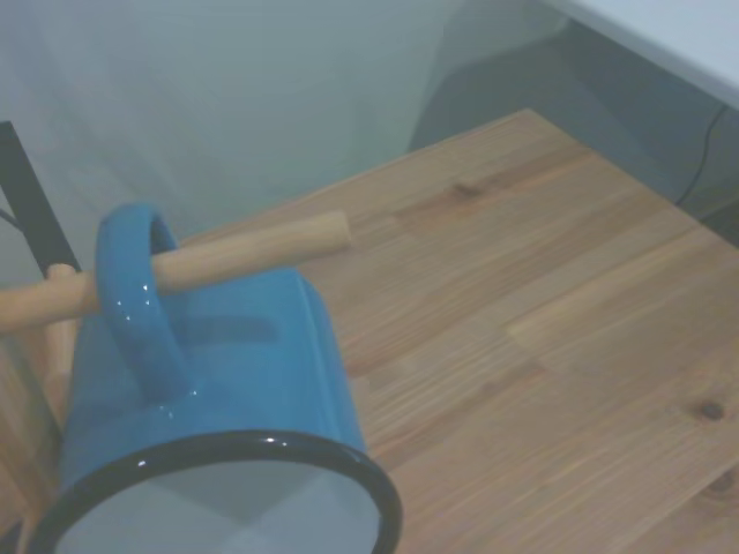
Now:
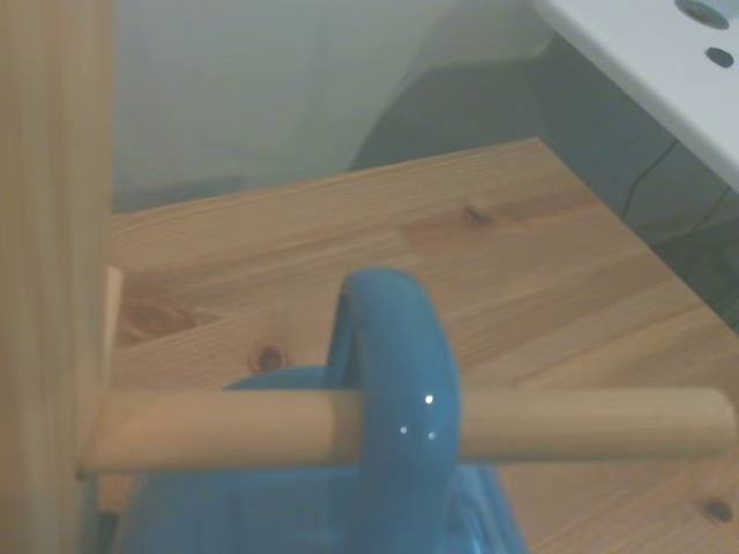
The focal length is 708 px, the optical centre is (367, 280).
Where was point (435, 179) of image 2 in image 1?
[427, 166]
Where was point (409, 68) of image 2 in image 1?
[433, 73]
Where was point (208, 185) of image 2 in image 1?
hidden
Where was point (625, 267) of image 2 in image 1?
[617, 208]
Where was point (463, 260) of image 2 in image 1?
[453, 231]
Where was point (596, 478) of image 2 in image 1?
[581, 396]
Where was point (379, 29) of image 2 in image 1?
[393, 45]
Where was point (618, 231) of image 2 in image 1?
[610, 176]
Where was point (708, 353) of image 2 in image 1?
[704, 271]
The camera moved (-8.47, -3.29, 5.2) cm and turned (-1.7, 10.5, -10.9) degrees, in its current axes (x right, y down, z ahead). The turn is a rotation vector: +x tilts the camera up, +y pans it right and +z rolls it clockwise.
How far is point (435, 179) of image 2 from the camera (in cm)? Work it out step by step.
Match in image 1: (427, 166)
Lens distortion: small
With the camera's turn undone = (427, 166) rotated by (1.7, -10.5, 10.9) degrees = (320, 146)
Shift in x = 320 − 435 = -115 px
Pixels from centre = 320 − 367 = -47 px
Depth = (focal length × move right − pixels from centre × move ahead) ÷ shift = (708 × (-8.47) − (-47) × 5.2) ÷ (-115) = (-5996.76 − (-244.4)) ÷ (-115) = -5752.36 ÷ (-115) = 50.0 cm
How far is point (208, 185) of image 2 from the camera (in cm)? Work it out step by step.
Match in image 1: hidden, so can't triangulate
Estimated depth ≈ 86.1 cm
